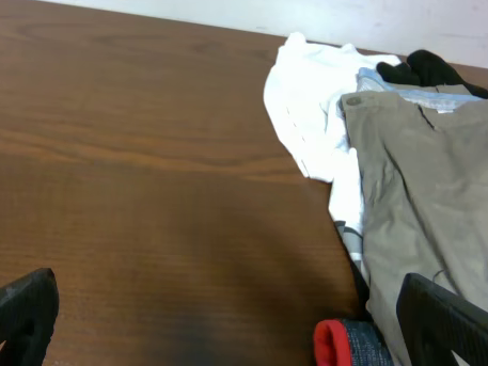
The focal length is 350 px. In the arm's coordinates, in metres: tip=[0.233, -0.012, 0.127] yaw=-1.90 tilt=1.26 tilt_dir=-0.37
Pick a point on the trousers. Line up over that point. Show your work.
Trousers: at (454, 195)
Going straight down, the gripper lands: below the image
Offset right in the image ≈ 0.193 m
Offset up in the image ≈ 0.144 m
Image right, in the arm's axes = (cos(yaw), sin(yaw)) = (cos(-1.90), sin(-1.90)) = (-0.323, -0.946)
Image up, in the arm's axes = (-sin(yaw), cos(yaw)) = (0.946, -0.323)
Move = offset right * image right + offset up * image up = 0.193 * (-0.323, -0.946) + 0.144 * (0.946, -0.323) = (0.074, -0.229) m
New position = tip + move = (0.233, -0.012) + (0.074, -0.229) = (0.307, -0.241) m
Distance to move = sqrt(0.074^2 + (-0.229)^2) = 0.241 m
Lined up already (within 0.02 m)? 0.241 >= 0.02, so no
